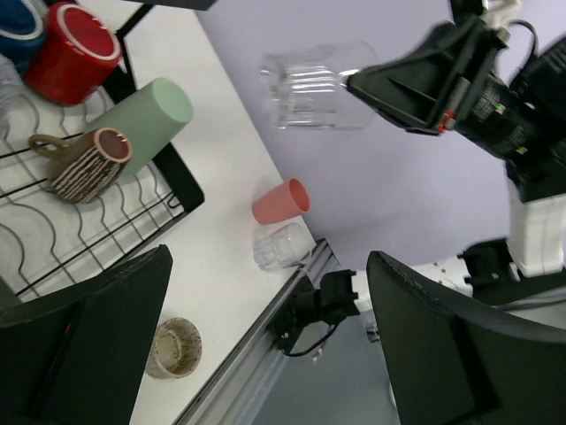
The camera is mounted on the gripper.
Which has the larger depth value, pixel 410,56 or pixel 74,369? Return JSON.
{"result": "pixel 410,56"}
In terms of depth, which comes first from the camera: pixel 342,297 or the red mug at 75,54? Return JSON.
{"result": "red mug at 75,54"}
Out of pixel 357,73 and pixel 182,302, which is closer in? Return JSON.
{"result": "pixel 357,73"}
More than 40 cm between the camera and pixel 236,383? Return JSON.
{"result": true}
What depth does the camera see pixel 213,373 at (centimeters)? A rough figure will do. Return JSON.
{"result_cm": 51}
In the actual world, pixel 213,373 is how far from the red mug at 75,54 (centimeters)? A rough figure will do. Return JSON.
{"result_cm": 45}
